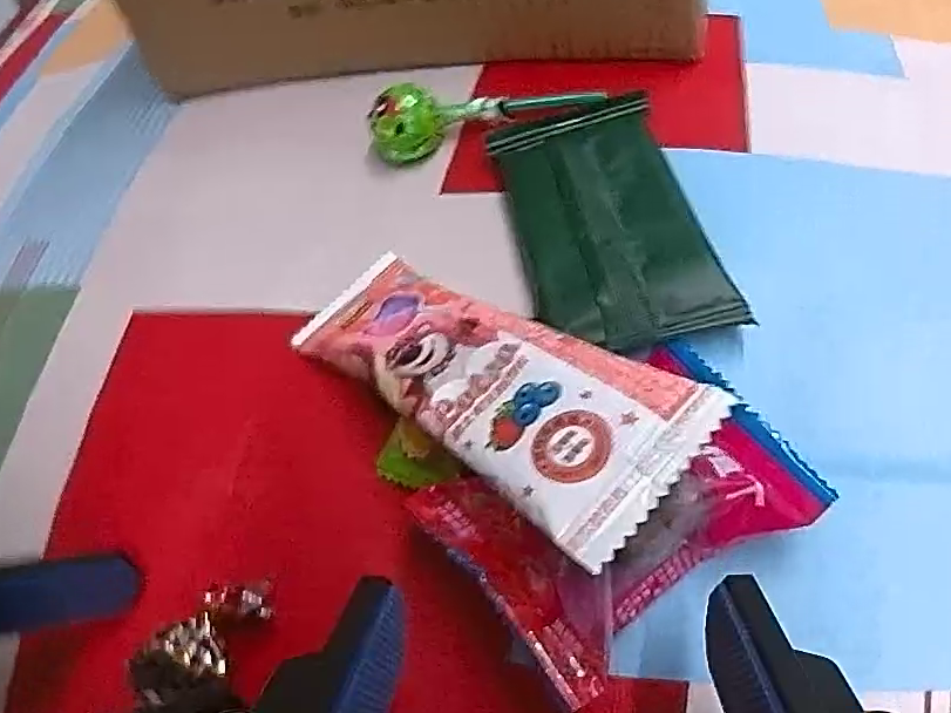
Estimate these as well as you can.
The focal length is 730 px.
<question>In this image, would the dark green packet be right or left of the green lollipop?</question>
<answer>right</answer>
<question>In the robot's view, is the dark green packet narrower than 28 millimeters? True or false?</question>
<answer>false</answer>
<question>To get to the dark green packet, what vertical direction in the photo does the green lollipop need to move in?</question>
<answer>down</answer>
